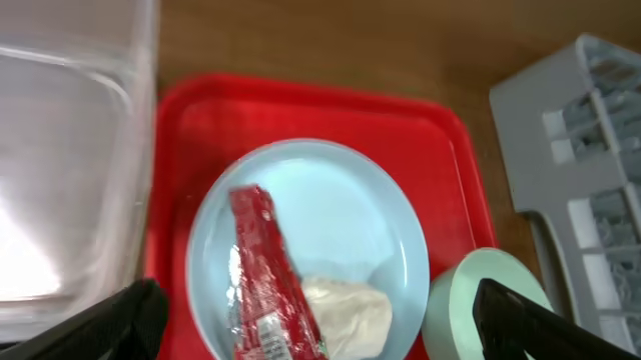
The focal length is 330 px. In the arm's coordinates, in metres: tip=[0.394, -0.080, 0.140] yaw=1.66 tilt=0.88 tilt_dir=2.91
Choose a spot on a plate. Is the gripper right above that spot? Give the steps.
Plate: pixel (341, 209)
Spot straight below the gripper: (248, 299)
Gap right in the image ≈ 0.073 m
Gap up in the image ≈ 0.072 m
Image right, in the arm's axes = (cos(yaw), sin(yaw)) = (cos(1.66), sin(1.66)) = (-0.089, 0.996)
Image up, in the arm's axes = (-sin(yaw), cos(yaw)) = (-0.996, -0.089)
Move = gap right × image right + gap up × image up = 0.073 × (-0.089, 0.996) + 0.072 × (-0.996, -0.089) = (-0.078, 0.066) m
Goal = tip + move = (0.394, -0.080) + (-0.078, 0.066) = (0.316, -0.014) m
Length of the move = √((-0.078)² + 0.066²) = 0.102 m
Lined up (within 0.02 m)? 0.102 ≥ 0.02, so no
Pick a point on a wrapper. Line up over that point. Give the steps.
Wrapper: pixel (266, 280)
Spot straight below the gripper: (248, 299)
Gap right in the image ≈ 0.010 m
Gap up in the image ≈ 0.011 m
Image right, in the arm's axes = (cos(yaw), sin(yaw)) = (cos(1.66), sin(1.66)) = (-0.089, 0.996)
Image up, in the arm's axes = (-sin(yaw), cos(yaw)) = (-0.996, -0.089)
Move = gap right × image right + gap up × image up = 0.010 × (-0.089, 0.996) + 0.011 × (-0.996, -0.089) = (-0.012, 0.009) m
Goal = tip + move = (0.394, -0.080) + (-0.012, 0.009) = (0.382, -0.071) m
Length of the move = √((-0.012)² + 0.009²) = 0.015 m
Lined up to begin with (within 0.02 m)? 0.015 < 0.02, so yes
